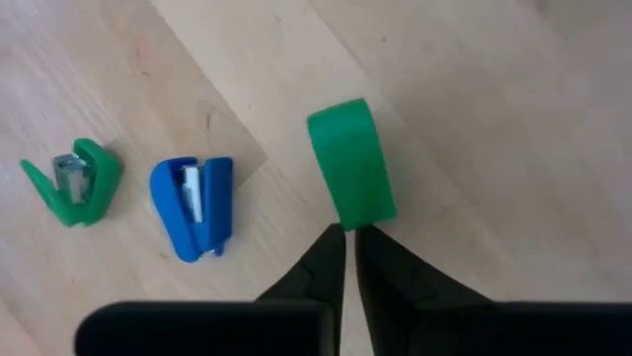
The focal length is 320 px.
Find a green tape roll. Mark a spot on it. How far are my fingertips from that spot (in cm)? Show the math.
Where the fingertips would meet: at (348, 234), depth ≈ 10.9 cm
Green tape roll: at (341, 127), depth ≈ 8.5 cm
Forward = object depth − fingertip depth = 8.5 − 10.9 = -2.4 cm
Right of the fingertips ≈ -0.4 cm
Down from the fingertips ≈ -3.3 cm
Straight-line distance = √(forward² + right² + down²) = √((-2.4)² + (-0.4)² + (-3.3)²) = 4.1 cm
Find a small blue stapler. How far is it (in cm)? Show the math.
Pixel: (190, 187)
Opposite edges: (191, 157), (191, 261)
Size in the image = 261 − 157 = 104 px
True size ≈ 4.1 cm
Distance = focal length × true size ÷ size in the image = 320 × 4.1 ÷ 104 = 12.6 cm
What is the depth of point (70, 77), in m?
0.149
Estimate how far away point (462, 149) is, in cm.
10.1
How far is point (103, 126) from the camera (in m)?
0.147
